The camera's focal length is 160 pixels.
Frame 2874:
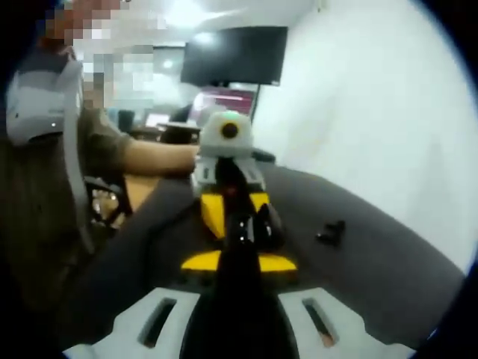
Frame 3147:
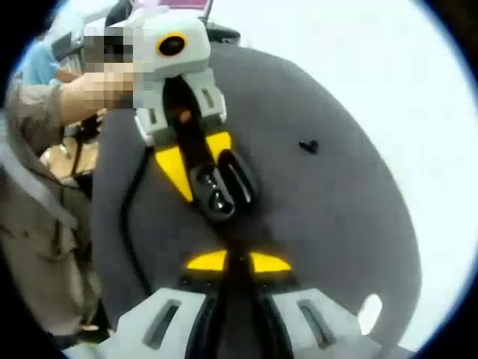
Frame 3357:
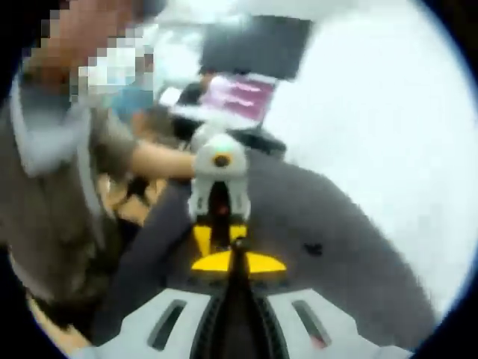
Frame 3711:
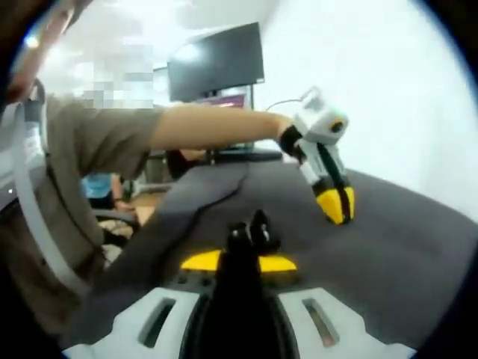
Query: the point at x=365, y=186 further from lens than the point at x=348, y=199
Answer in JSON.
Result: {"result": true}
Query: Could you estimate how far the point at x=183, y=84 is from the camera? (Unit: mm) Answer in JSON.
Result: {"result_mm": 794}
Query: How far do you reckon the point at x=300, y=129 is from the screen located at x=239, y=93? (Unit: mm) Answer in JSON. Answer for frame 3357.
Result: {"result_mm": 704}
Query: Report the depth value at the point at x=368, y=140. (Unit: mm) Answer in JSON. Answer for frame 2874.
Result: {"result_mm": 493}
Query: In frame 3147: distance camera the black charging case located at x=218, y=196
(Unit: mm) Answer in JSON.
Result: {"result_mm": 115}
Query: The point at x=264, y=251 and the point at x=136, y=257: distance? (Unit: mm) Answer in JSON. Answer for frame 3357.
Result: {"result_mm": 184}
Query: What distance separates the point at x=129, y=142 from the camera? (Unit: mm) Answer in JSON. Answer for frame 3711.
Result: {"result_mm": 204}
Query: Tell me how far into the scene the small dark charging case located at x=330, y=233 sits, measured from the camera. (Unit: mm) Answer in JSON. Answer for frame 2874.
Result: {"result_mm": 197}
